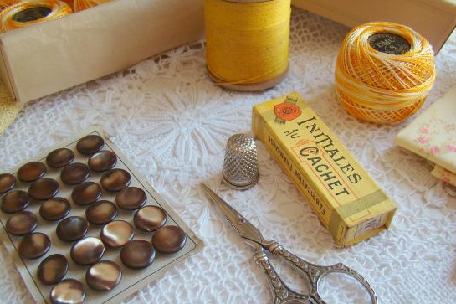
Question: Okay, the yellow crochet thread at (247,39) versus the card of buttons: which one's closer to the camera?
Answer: card of buttons

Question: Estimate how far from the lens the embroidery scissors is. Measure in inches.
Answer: 12.6

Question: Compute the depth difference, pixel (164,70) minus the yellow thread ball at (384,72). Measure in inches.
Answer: 2.4

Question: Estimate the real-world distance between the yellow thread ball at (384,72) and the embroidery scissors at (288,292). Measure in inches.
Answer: 4.9

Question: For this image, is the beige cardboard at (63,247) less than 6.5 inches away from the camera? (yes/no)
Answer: no

